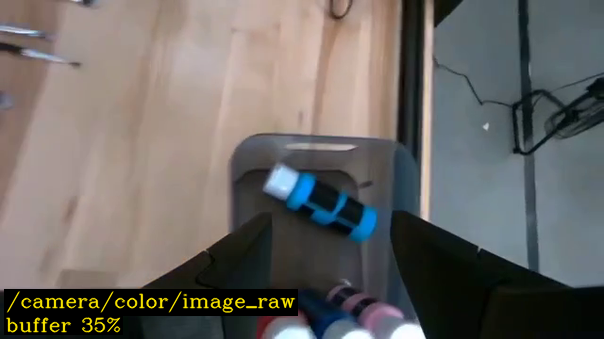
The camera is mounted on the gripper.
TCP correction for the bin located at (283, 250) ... Left: 33 millimeters / down: 108 millimeters
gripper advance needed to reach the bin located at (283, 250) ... 135 millimeters
